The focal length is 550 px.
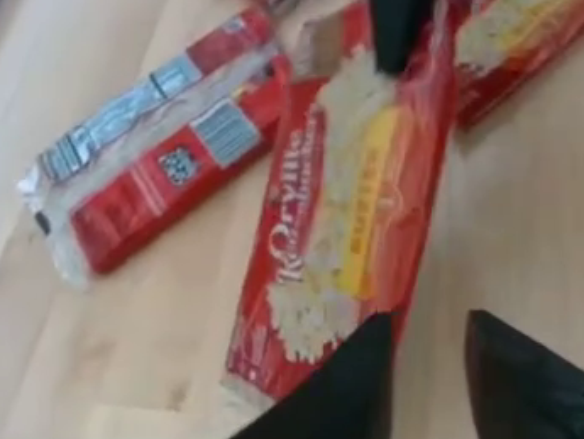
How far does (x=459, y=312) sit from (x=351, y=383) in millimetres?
175

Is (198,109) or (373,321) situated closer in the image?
(373,321)

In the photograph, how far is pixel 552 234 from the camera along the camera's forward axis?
23.4 cm

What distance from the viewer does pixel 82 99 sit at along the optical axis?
1.270 ft

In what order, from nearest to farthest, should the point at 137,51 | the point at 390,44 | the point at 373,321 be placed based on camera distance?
the point at 373,321 → the point at 390,44 → the point at 137,51

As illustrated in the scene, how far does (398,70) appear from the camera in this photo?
0.541 feet

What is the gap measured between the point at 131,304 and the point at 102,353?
0.027 meters

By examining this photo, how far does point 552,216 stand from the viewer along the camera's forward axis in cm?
23.8

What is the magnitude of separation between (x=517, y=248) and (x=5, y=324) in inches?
10.63

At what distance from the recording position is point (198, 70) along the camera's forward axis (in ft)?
1.119

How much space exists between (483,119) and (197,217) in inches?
6.32

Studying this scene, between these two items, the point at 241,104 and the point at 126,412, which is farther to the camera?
the point at 241,104

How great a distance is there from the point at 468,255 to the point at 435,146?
11.0cm

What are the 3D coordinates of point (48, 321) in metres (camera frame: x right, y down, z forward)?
(-0.127, 0.054, 0.310)

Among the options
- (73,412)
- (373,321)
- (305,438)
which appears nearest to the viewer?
(305,438)

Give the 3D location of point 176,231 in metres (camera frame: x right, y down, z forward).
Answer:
(-0.060, 0.007, 0.309)

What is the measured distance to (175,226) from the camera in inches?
12.25

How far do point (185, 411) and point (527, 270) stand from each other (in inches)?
6.63

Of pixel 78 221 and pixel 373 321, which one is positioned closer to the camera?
pixel 373 321

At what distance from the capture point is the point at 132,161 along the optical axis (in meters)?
0.325

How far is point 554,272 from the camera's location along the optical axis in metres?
0.226

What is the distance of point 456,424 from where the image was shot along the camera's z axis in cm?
21.3

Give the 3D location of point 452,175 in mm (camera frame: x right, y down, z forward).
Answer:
(80, -22, 266)
